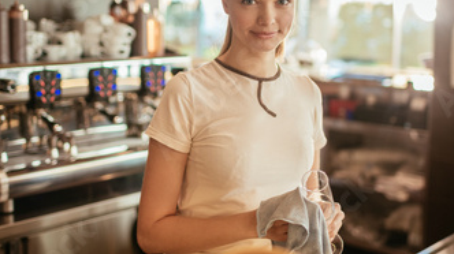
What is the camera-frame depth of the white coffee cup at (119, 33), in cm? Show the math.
Opposite edges: (103, 31), (136, 34)
Real size across the line of sight ≈ 15.8 cm
Size in the image = √((136 − 103)² + (34 − 31)²) = 33 px
Focal length ≈ 610 px
Depth = focal length × real size / size in the image = 610 × 15.8 / 33 = 292.1 cm
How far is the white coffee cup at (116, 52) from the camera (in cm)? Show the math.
Opposite edges: (102, 50), (131, 50)
Real size across the line of sight ≈ 13.6 cm
Size in the image = 131 − 102 = 29 px
Depth = focal length × real size / size in the image = 610 × 13.6 / 29 = 286.1 cm
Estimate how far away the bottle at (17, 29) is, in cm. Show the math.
Opposite edges: (17, 2), (17, 63)
Real size across the line of sight ≈ 25.3 cm
Size in the image = 63 − 2 = 61 px
Depth = focal length × real size / size in the image = 610 × 25.3 / 61 = 253.0 cm
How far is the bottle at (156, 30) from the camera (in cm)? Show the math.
Opposite edges: (155, 9), (156, 56)
Real size across the line of sight ≈ 24.8 cm
Size in the image = √((156 − 155)² + (56 − 9)²) = 47 px
Depth = focal length × real size / size in the image = 610 × 24.8 / 47 = 321.9 cm
